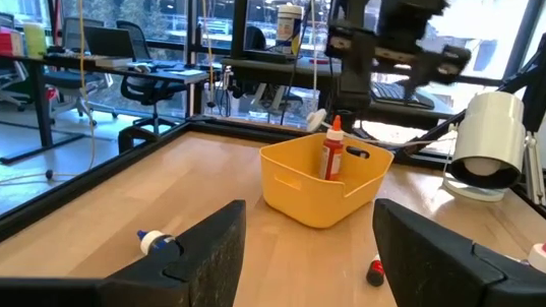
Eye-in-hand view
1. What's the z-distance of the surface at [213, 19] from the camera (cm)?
324.4 cm or so.
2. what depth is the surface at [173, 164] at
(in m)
Roughly 0.595 m.
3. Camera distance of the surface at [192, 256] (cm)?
6.6 cm from the camera.
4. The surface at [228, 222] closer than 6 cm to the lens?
Nope.
